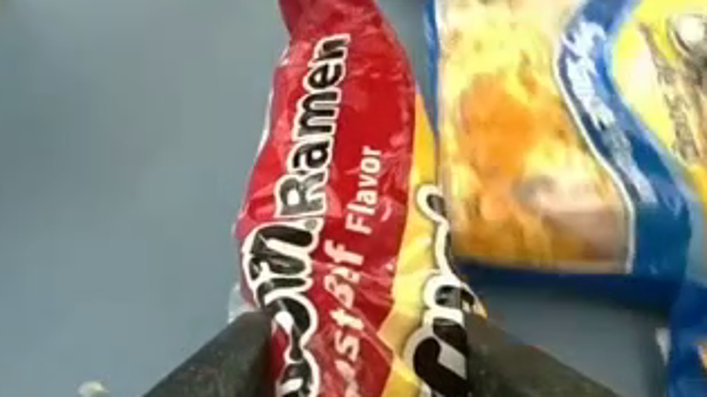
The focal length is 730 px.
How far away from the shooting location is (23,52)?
0.293m

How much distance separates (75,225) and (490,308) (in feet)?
0.455

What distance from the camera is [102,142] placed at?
0.863 feet

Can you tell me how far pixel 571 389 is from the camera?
8.1 centimetres

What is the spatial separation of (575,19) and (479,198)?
85 mm

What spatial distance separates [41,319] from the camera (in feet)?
0.714

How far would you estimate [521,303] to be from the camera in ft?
0.741

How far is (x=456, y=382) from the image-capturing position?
9.3 centimetres

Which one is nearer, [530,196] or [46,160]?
[530,196]

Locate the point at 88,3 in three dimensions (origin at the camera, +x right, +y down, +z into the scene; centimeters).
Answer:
(-11.6, -8.6, 31.2)

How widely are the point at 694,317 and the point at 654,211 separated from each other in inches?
1.20

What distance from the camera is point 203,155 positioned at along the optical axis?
259mm

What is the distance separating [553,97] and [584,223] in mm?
45

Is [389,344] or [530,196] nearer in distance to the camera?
[389,344]

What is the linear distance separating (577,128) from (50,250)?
171 mm

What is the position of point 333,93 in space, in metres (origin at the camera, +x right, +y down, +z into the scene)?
(-0.003, -0.017, 0.116)

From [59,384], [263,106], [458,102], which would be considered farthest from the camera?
[263,106]

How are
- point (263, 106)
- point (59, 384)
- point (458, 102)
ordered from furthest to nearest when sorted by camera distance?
point (263, 106) → point (458, 102) → point (59, 384)

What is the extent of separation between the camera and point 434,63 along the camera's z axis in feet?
0.838

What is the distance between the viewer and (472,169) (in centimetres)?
21.7

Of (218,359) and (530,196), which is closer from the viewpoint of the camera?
(218,359)

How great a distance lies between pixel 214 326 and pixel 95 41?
0.146 meters

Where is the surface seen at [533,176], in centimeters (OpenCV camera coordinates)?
(5.1, -0.6, 21.4)
